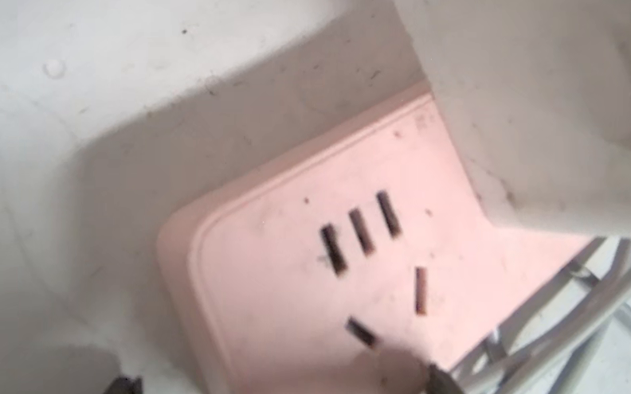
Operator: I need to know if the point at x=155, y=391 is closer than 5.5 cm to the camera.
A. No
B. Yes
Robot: A. No
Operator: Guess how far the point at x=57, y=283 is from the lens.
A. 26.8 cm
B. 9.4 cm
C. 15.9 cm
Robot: B. 9.4 cm
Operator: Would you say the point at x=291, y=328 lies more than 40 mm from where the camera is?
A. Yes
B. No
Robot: A. Yes
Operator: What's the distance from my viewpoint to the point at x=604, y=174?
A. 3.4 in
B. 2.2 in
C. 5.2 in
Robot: A. 3.4 in
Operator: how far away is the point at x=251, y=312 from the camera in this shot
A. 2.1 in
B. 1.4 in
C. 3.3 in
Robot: C. 3.3 in
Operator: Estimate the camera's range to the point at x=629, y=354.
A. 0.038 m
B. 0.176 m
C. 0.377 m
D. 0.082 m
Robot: B. 0.176 m
